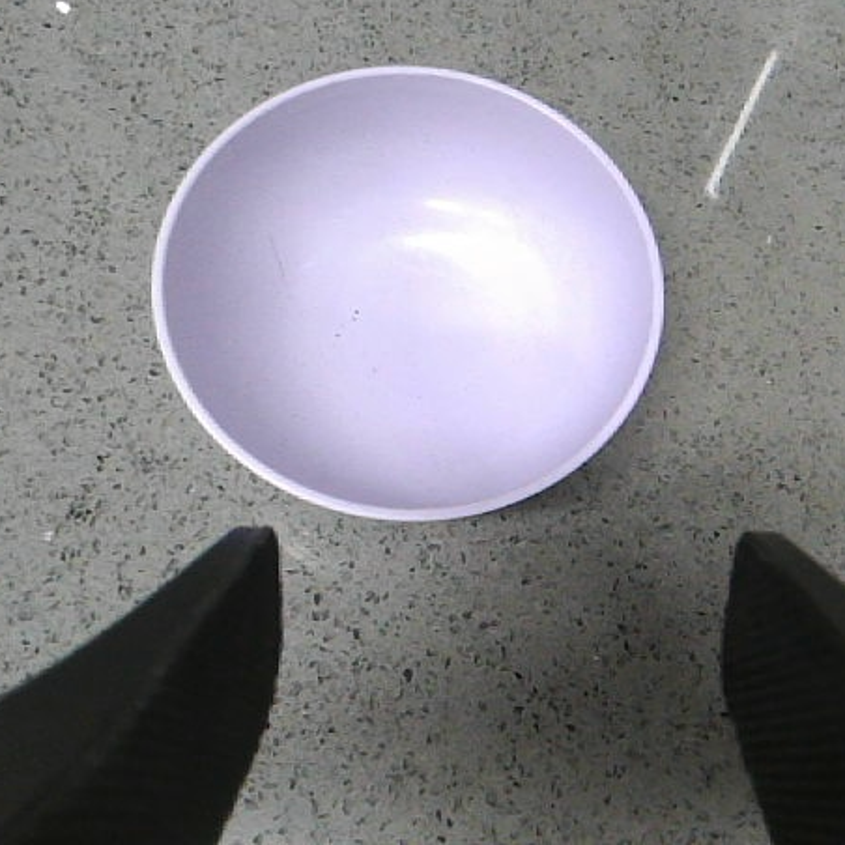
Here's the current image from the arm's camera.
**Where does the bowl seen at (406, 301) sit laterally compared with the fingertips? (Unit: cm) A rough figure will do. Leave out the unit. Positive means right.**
-3

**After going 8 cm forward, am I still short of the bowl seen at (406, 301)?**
Yes.

